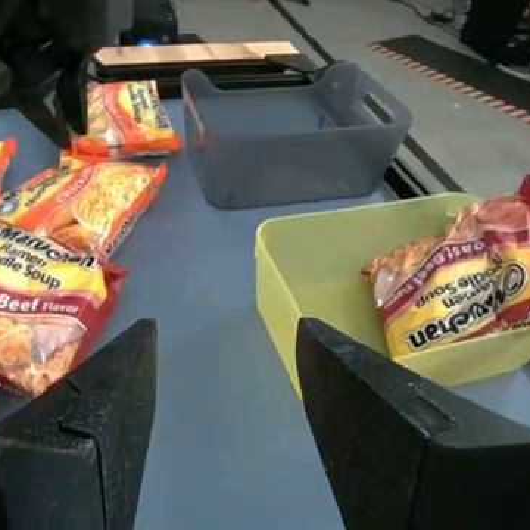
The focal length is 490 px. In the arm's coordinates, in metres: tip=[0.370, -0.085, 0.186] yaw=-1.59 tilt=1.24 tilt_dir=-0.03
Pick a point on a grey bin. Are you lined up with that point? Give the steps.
Grey bin: pixel (292, 145)
Where the gripper would land if lowered straight down: below the picture
Gap right in the picture ≈ 0.073 m
Gap up in the picture ≈ 0.301 m
Picture right, in the arm's axes = (cos(yaw), sin(yaw)) = (cos(-1.59), sin(-1.59)) = (-0.019, -1.000)
Picture up, in the arm's axes = (-sin(yaw), cos(yaw)) = (1.000, -0.019)
Move = gap right * picture right + gap up * picture up = 0.073 * (-0.019, -1.000) + 0.301 * (1.000, -0.019) = (0.300, -0.079) m
Target = tip + move = (0.370, -0.085) + (0.300, -0.079) = (0.670, -0.164) m
Distance to move = sqrt(0.300^2 + (-0.079)^2) = 0.310 m
Lined up (within 0.02 m)? 0.310 >= 0.02, so no
